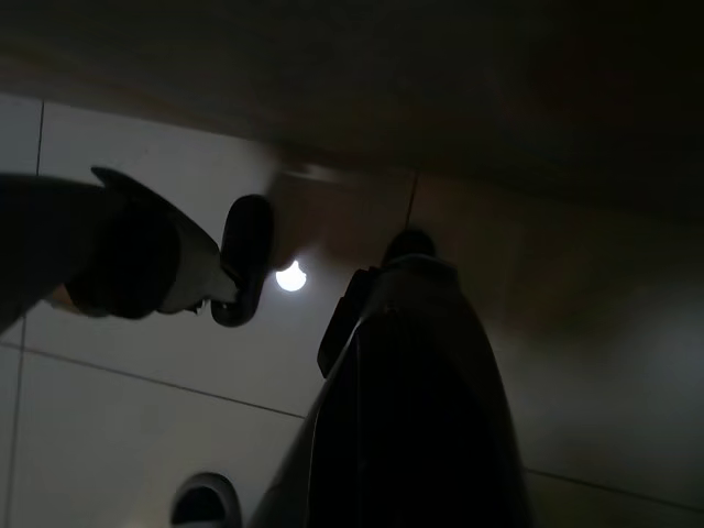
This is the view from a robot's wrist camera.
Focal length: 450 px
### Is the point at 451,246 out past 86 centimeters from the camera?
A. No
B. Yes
A.

